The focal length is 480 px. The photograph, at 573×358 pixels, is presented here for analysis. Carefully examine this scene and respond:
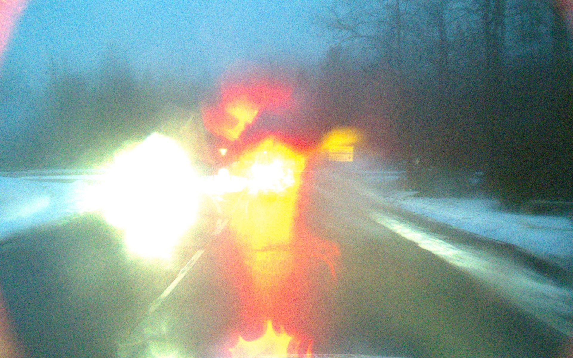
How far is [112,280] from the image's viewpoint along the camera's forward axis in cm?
673

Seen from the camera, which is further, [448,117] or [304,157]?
[304,157]

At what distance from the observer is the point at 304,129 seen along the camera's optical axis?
43875 mm

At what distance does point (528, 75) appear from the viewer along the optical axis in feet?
67.3

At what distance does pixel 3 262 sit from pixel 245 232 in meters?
5.18

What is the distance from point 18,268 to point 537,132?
18521 mm

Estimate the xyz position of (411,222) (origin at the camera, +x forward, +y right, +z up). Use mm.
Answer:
(13114, 3279, -1205)

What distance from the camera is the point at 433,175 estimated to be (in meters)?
25.9

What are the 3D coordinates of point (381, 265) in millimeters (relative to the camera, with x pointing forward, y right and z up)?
(7901, 1485, -1406)

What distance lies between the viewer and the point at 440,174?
25.8m

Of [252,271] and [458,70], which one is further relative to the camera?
[458,70]

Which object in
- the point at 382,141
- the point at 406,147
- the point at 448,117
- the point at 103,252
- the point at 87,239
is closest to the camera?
the point at 103,252

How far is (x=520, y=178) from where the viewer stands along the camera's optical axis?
1849cm

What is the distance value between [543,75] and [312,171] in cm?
2515

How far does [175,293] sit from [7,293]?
2.13 meters

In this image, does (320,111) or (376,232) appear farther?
(320,111)

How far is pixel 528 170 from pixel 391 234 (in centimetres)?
940

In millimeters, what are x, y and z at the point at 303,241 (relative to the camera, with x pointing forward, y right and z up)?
(10328, 268, -1339)

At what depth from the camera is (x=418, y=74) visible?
29.4 m

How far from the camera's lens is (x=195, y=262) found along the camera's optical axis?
26.5ft

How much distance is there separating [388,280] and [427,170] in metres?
20.2

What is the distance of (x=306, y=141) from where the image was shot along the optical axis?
43.8 m

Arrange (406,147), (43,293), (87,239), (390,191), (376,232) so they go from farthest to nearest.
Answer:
(390,191) → (406,147) → (376,232) → (87,239) → (43,293)
